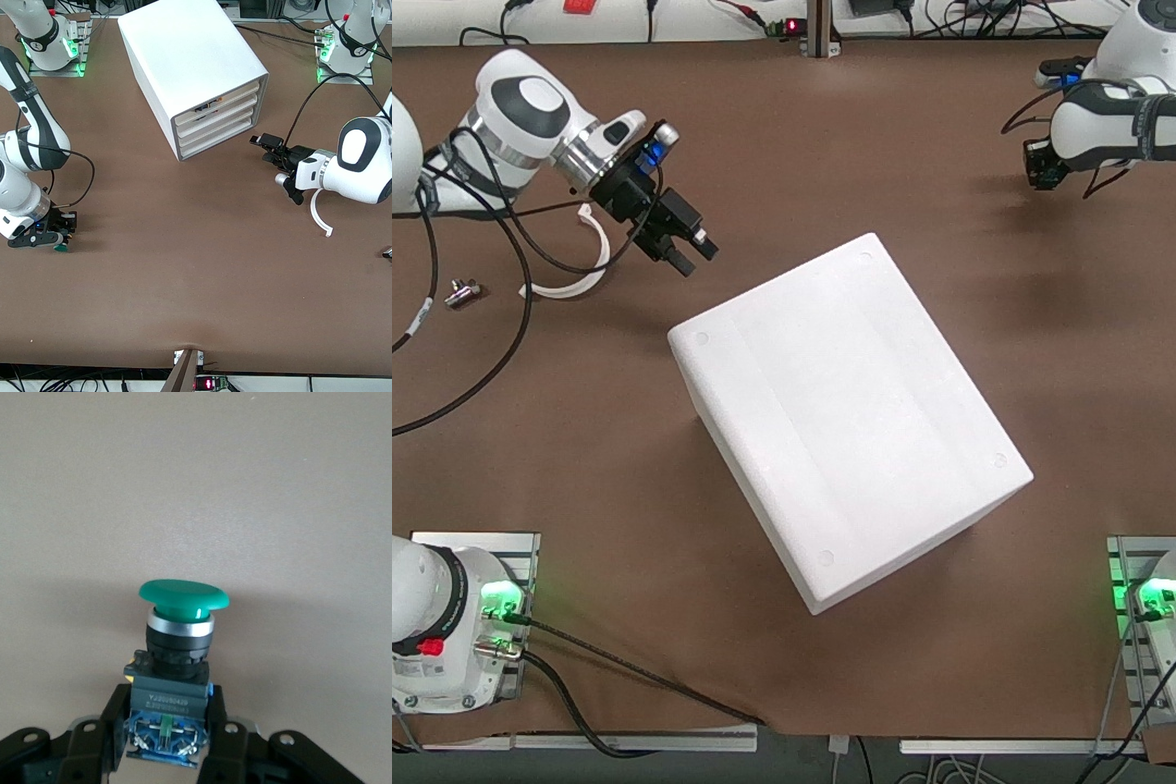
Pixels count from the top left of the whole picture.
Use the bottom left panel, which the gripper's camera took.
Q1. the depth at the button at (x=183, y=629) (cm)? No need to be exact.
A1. 13

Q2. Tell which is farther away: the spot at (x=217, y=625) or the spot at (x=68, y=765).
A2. spot at (x=217, y=625)

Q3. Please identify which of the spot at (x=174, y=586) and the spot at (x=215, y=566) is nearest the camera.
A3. spot at (x=174, y=586)

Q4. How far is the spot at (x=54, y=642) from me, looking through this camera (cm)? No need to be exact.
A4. 22

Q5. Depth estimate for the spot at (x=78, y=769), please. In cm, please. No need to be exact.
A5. 9

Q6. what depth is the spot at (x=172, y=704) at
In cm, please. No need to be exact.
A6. 13

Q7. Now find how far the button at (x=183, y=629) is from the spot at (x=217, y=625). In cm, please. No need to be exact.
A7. 9

